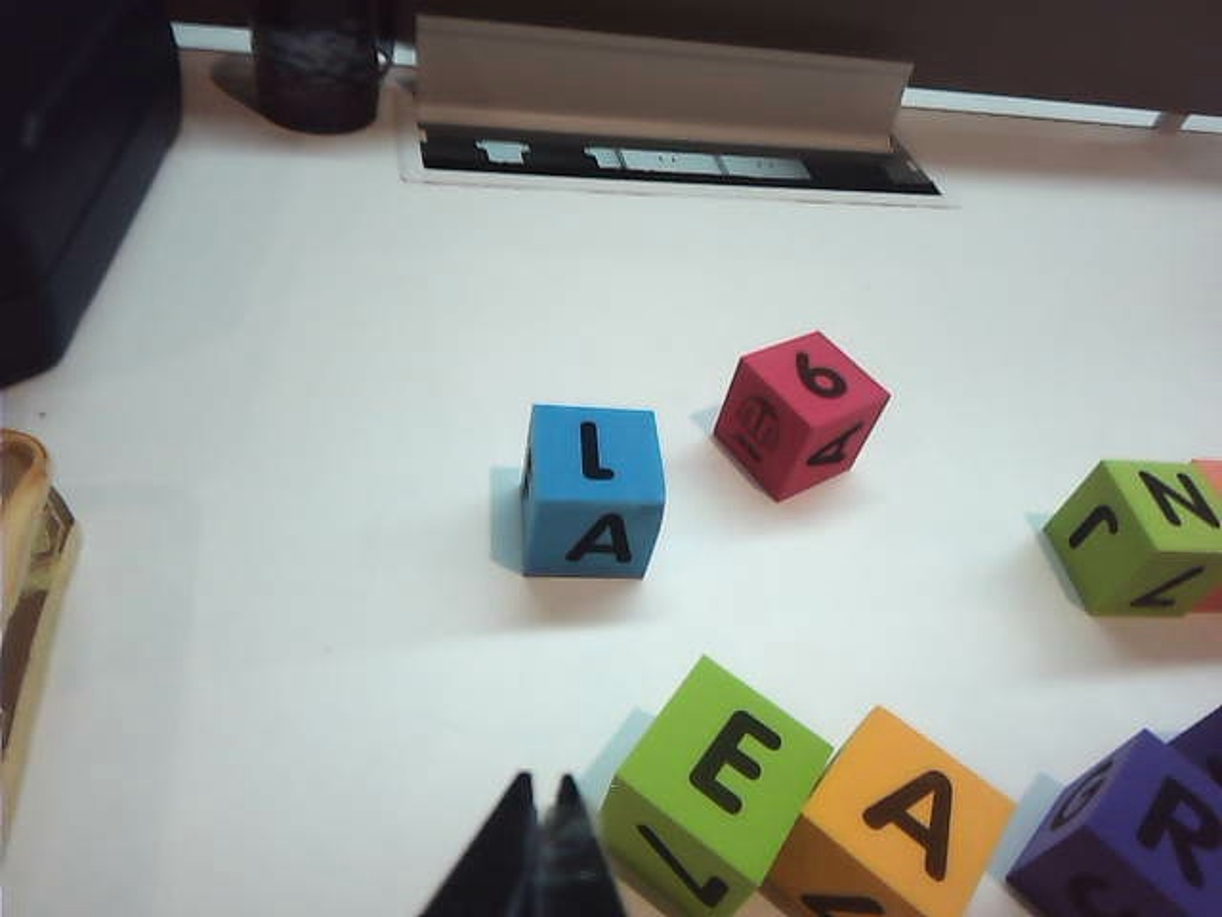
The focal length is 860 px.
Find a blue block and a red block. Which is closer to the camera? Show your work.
Blue block: at (594, 491), depth ~ 32.2 cm
Red block: at (802, 415), depth ~ 37.2 cm
Compare the depths: 32.2 < 37.2
Closer: blue block
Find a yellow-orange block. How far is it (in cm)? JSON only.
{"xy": [905, 828], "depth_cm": 25.3}
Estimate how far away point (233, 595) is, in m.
0.323
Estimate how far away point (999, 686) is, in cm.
35.6
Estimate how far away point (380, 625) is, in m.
0.325
